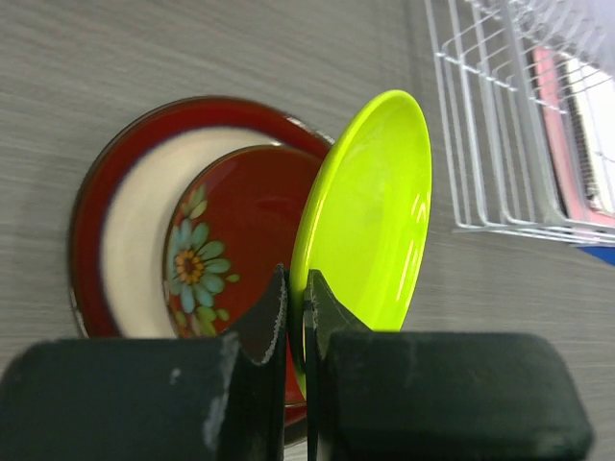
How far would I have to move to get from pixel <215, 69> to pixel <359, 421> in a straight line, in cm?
30.3 centimetres or so.
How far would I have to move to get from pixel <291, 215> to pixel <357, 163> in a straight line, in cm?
7.4 centimetres or so.
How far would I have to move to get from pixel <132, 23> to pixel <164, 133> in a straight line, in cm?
11.4 centimetres or so.
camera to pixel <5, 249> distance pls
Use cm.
The depth is 19.9 centimetres.
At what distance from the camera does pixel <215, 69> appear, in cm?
Roughly 28.9 centimetres from the viewpoint.
